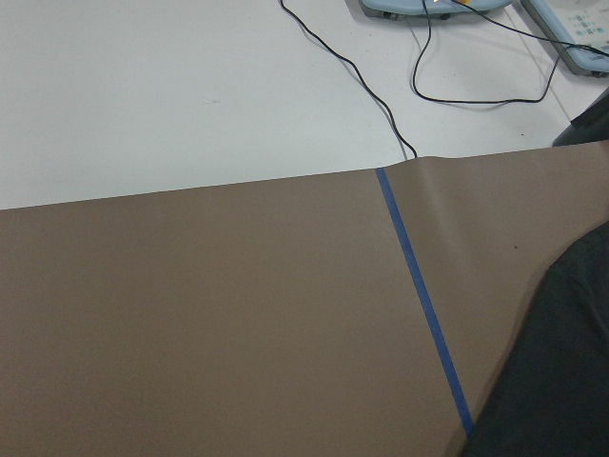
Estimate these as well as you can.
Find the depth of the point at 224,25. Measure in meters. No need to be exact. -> 0.68
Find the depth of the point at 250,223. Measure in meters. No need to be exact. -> 0.43
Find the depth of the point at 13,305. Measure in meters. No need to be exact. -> 0.37
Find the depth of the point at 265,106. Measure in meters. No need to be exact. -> 0.63
